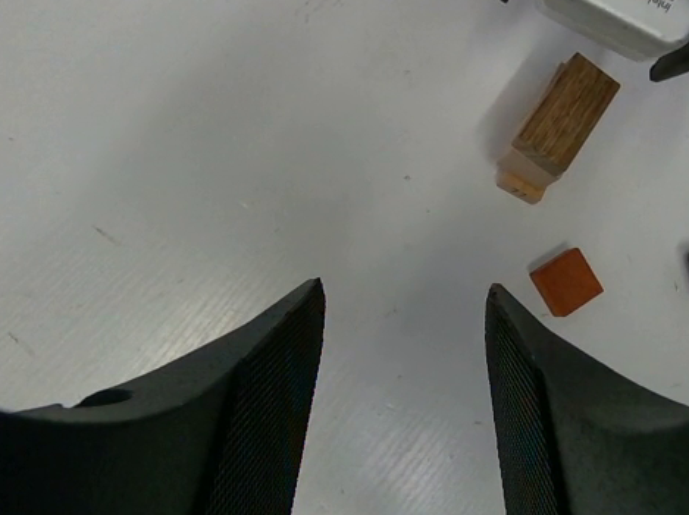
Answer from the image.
Operator: With the gripper camera fixed, should the reddish-brown cube seen at 567,283 be shifted right or left to centre it horizontally?
Robot: Left.
Operator: Can you confirm whether the reddish-brown cube seen at 567,283 is wider than 1 centimetre?
Robot: Yes.
